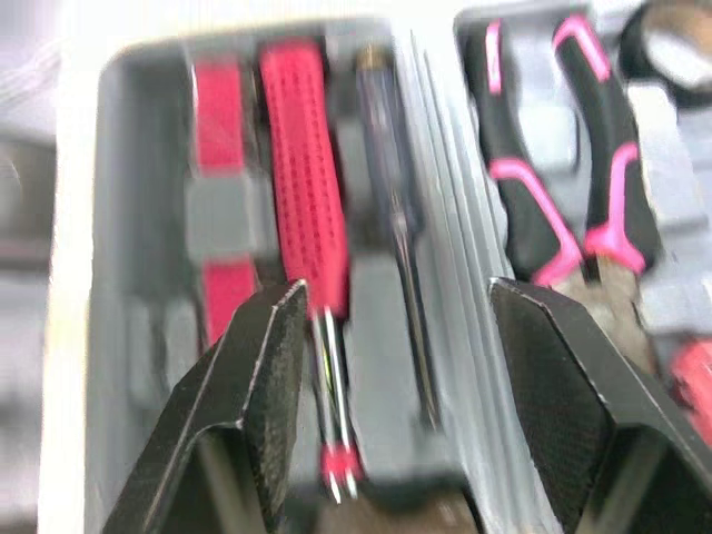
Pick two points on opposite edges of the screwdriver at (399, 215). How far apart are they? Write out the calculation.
True size ≈ 13.2 cm
Edge pixels: (368, 47), (439, 426)
Size in the image = sqrt((439 - 368)^2 + (426 - 47)^2) = 386 px
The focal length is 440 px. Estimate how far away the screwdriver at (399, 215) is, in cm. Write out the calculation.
Distance = focal length * true size / size in the image = 440 * 13.2 / 386 = 15.0 cm
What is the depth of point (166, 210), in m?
0.156
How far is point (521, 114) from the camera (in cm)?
15.4
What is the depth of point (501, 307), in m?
0.102
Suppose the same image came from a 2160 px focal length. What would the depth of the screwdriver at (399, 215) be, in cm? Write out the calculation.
Distance = focal length * true size / size in the image = 2160 * 13.2 / 386 = 73.9 cm
